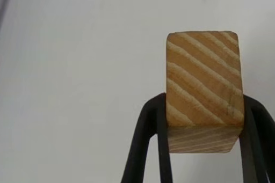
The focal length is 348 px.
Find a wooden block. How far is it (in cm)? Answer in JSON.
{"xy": [203, 91], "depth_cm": 11.3}
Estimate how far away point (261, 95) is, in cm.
25.0
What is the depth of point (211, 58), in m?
0.116
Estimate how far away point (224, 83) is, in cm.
11.4
